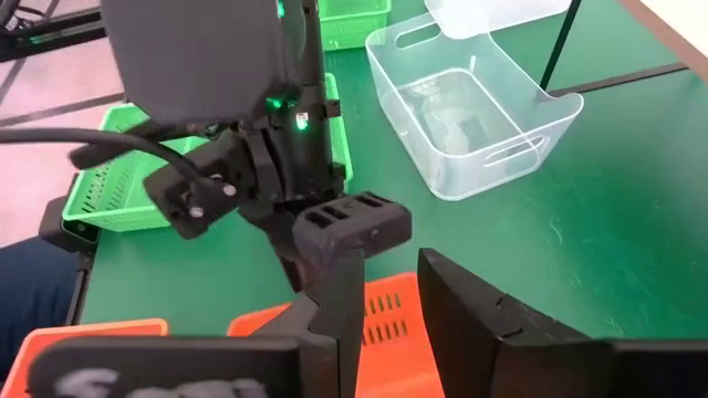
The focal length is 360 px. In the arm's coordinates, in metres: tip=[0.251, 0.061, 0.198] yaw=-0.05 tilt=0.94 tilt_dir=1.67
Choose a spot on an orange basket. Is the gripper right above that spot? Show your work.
Orange basket: pixel (396, 360)
Going straight down, the gripper lands at: (419, 360)
Error right in the picture ≈ -0.017 m
Error up in the picture ≈ 0.000 m
Picture right, in the arm's axes = (cos(yaw), sin(yaw)) = (cos(-0.05), sin(-0.05)) = (0.999, -0.050)
Picture up, in the arm's axes = (-sin(yaw), cos(yaw)) = (0.050, 0.999)
Move = error right × picture right + error up × picture up = -0.017 × (0.999, -0.050) + 0.000 × (0.050, 0.999) = (-0.017, 0.001) m
Goal = tip + move = (0.251, 0.061) + (-0.017, 0.001) = (0.234, 0.062) m
Length of the move = √((-0.017)² + 0.001²) = 0.017 m
Lined up (within 0.02 m)? 0.017 < 0.02, so yes
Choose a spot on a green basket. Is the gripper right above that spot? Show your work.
Green basket: pixel (92, 203)
Going straight down, the gripper lands at: (419, 360)
Error right in the picture ≈ -0.309 m
Error up in the picture ≈ 0.145 m
Picture right, in the arm's axes = (cos(yaw), sin(yaw)) = (cos(-0.05), sin(-0.05)) = (0.999, -0.050)
Picture up, in the arm's axes = (-sin(yaw), cos(yaw)) = (0.050, 0.999)
Move = error right × picture right + error up × picture up = -0.309 × (0.999, -0.050) + 0.145 × (0.050, 0.999) = (-0.301, 0.160) m
Goal = tip + move = (0.251, 0.061) + (-0.301, 0.160) = (-0.050, 0.221) m
Length of the move = √((-0.301)² + 0.160²) = 0.341 m
Lined up (within 0.02 m)? 0.341 ≥ 0.02, so no
